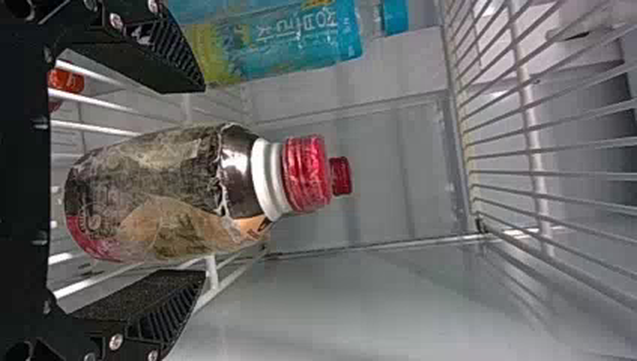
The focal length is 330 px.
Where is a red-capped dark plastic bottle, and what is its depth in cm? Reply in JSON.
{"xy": [179, 194], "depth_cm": 14.6}
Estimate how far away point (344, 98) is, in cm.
44.6
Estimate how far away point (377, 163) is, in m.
0.457
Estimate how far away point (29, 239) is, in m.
0.075
